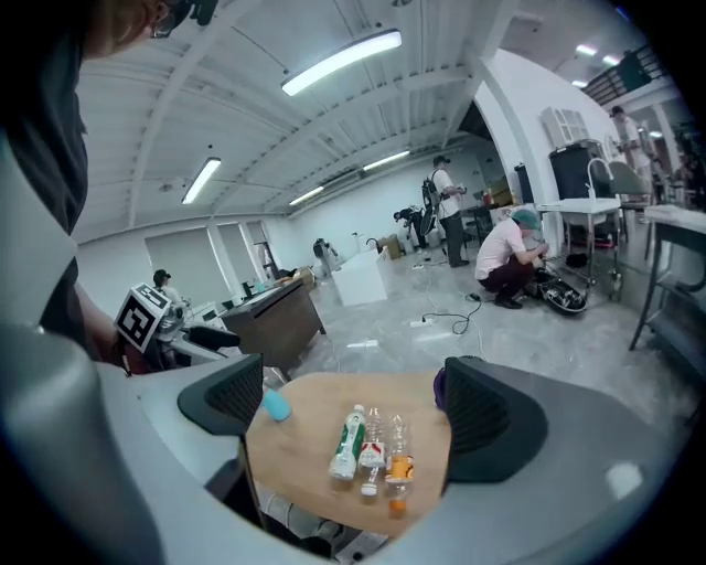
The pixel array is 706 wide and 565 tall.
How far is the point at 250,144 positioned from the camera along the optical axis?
6.217 ft

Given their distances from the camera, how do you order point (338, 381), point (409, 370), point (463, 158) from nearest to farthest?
point (338, 381)
point (409, 370)
point (463, 158)

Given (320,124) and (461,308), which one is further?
(320,124)

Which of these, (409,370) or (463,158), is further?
(463,158)

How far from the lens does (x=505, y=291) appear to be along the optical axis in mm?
1169

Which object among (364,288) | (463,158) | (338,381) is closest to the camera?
(338,381)

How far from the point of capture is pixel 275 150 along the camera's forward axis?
2.245 metres

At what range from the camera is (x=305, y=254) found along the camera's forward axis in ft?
19.115

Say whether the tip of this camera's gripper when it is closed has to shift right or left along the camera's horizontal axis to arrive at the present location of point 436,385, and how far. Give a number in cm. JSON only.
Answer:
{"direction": "right", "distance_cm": 22.5}

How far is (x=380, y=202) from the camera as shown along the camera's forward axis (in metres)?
4.707

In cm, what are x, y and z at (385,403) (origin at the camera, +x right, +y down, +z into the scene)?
(11.3, 40.6, 45.7)

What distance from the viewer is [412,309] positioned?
71.35 inches

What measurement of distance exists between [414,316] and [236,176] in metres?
3.771

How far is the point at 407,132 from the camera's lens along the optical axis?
277.7 centimetres

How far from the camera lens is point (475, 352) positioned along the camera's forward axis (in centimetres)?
93.3

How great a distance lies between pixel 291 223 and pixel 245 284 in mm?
4525

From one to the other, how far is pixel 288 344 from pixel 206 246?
378.6 cm

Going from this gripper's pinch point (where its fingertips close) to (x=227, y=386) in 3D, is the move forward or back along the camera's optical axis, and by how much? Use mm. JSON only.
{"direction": "back", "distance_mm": 57}

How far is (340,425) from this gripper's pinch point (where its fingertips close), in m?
0.524

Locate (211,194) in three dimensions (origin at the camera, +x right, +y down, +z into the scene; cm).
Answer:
(-289.2, -171.2, 266.8)

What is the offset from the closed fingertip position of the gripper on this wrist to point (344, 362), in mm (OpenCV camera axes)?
(-43, 692, 1257)

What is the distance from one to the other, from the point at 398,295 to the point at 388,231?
3.159m

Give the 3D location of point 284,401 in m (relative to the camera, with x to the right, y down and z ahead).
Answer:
(-0.251, 0.471, 0.524)

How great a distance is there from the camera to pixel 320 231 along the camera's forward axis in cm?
545.2

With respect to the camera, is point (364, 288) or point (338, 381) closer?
point (338, 381)

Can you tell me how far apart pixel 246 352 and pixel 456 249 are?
3.050 meters

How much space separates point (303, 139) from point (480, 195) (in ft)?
11.027
